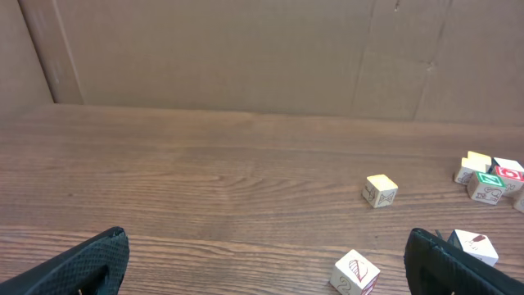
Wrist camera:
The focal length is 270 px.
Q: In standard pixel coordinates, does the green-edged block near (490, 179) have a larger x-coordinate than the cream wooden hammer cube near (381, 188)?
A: yes
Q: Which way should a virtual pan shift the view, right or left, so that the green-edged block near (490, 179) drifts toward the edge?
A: left
